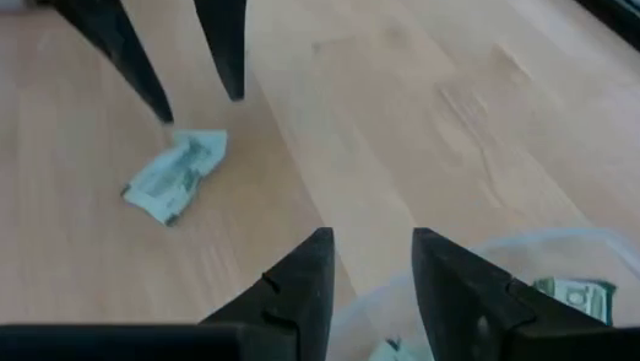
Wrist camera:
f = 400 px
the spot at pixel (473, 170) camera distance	230 millimeters
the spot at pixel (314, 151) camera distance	230 millimeters
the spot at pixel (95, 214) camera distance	200 millimeters
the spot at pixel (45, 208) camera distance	200 millimeters
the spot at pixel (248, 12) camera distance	301 millimeters
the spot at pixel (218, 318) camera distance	60 millimeters
